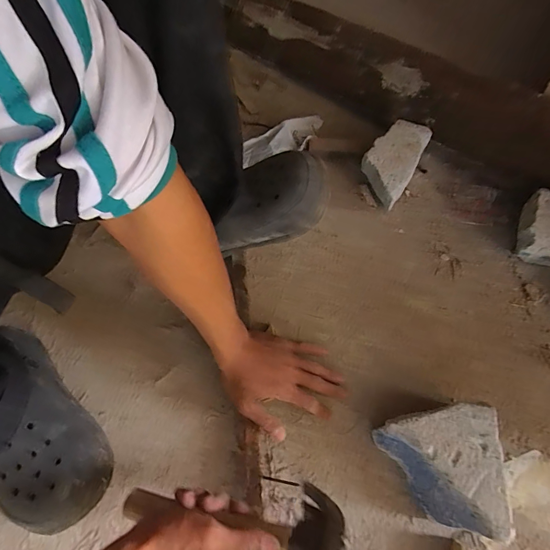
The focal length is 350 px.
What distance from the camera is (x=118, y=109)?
0.185 meters

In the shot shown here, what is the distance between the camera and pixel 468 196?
61.2 centimetres

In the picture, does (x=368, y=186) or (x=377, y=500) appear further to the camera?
(x=368, y=186)

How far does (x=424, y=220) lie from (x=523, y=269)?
0.167m

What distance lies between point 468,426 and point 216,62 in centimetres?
44.0

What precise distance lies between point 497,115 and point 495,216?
0.168 m

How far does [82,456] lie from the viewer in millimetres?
394

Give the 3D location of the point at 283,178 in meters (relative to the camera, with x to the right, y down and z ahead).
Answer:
(0.010, -0.112, 0.412)

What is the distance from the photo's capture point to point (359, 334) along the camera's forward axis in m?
0.517

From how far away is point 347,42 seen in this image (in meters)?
0.650

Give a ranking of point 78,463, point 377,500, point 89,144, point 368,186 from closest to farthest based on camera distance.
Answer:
point 89,144 < point 78,463 < point 377,500 < point 368,186

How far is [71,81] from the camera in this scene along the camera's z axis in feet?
0.509

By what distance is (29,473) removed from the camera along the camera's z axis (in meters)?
0.385

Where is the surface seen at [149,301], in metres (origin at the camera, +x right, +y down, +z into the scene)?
(-0.188, 0.040, 0.528)

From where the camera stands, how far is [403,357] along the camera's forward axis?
508 millimetres

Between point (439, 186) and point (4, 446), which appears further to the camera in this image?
point (439, 186)

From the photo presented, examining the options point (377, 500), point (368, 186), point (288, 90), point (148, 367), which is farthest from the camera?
point (288, 90)

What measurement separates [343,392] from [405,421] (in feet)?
0.298

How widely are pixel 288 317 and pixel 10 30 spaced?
1.432ft

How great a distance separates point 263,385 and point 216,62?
33.6 cm

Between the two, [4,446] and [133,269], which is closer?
[4,446]

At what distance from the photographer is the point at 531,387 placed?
1.610 ft

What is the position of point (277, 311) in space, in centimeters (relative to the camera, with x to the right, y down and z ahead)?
(0.4, 5.5, 53.1)
